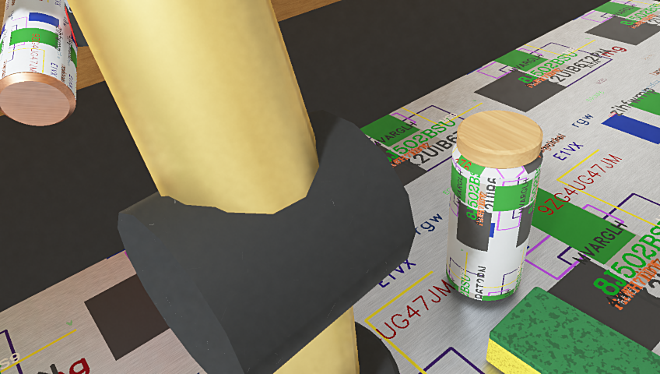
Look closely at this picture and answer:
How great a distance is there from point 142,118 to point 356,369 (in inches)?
8.05

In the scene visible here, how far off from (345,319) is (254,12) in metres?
0.166

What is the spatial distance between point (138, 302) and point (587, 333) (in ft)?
1.213

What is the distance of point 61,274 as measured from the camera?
1653 mm

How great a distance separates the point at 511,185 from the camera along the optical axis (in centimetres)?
36.4

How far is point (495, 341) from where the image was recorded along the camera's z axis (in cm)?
37.7

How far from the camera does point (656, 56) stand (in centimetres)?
76.4

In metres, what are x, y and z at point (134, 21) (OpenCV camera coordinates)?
(-0.071, -0.060, 0.191)

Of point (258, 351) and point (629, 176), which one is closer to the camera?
point (258, 351)

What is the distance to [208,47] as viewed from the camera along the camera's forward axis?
198 millimetres

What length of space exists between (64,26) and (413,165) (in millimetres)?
374

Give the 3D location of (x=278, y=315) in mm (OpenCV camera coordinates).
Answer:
(-22, 54, 221)

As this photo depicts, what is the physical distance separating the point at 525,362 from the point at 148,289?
0.254 metres

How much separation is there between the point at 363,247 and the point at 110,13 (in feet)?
0.470

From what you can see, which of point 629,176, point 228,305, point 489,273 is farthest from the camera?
point 629,176

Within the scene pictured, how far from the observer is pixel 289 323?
0.744 ft

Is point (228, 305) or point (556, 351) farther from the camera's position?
point (556, 351)

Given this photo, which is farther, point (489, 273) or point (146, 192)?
point (146, 192)

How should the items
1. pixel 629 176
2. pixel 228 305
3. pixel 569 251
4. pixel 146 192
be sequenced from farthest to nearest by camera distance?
pixel 146 192
pixel 629 176
pixel 569 251
pixel 228 305

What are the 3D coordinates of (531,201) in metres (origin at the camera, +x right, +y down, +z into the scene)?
(0.147, 0.010, 0.384)

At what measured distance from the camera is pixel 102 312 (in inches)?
18.61

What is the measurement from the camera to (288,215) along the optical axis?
229 mm

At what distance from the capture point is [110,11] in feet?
0.627
